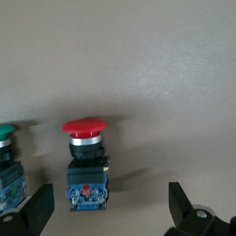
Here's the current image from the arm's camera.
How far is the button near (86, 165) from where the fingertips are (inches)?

1.2

